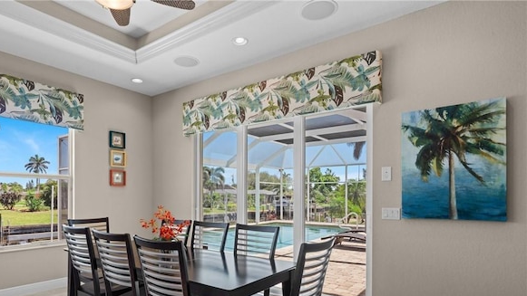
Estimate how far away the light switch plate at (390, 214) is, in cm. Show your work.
Opposite edges: (381, 213), (400, 213)
Physical size ≈ 18.1 cm
Size in pixels = 400 - 381 = 19 px
Focal length ≈ 330 px
Depth = focal length * physical size / size in pixels = 330 * 18.1 / 19 = 314.4 cm
